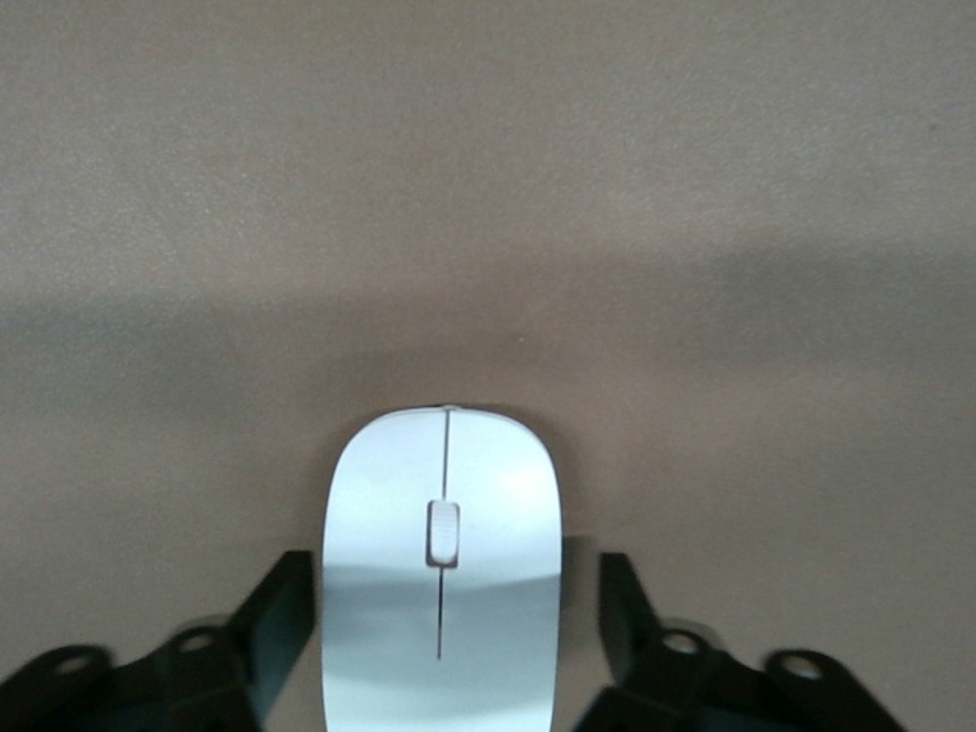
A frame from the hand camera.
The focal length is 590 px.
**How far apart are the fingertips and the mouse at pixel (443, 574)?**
The mouse at pixel (443, 574) is located 36 millimetres from the end effector's fingertips.

